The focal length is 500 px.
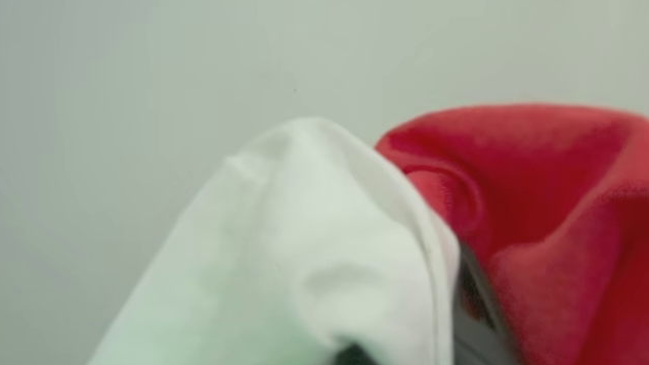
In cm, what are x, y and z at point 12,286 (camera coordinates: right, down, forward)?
(-32.1, 11.1, 57.0)

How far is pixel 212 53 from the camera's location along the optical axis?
638 mm

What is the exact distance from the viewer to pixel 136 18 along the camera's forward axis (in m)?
0.586

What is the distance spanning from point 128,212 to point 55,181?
8.0cm

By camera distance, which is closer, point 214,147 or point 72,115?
point 72,115

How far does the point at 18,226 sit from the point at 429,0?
635 mm

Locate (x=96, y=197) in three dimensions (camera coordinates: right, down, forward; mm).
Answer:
(-247, 19, 600)

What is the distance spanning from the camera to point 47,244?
580 millimetres

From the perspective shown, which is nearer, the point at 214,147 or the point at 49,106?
the point at 49,106

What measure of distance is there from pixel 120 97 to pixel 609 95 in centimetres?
112.4

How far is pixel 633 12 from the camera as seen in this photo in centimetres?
117.6

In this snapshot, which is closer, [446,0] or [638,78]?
[446,0]

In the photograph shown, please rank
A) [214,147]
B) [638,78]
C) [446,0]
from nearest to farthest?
[214,147] → [446,0] → [638,78]

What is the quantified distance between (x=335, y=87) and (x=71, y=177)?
13.89 inches

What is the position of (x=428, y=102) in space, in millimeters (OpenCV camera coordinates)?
(180, -137, 852)

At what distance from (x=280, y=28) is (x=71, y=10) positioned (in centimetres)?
23.5

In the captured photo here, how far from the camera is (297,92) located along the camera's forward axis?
2.334 ft

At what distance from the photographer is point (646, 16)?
1208 mm

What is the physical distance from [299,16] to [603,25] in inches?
32.04

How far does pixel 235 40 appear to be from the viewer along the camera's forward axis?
65.0cm

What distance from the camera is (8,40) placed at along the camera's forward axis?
0.530 meters

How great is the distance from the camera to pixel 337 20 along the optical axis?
2.366ft

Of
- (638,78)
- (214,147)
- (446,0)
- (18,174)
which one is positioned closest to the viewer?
(18,174)
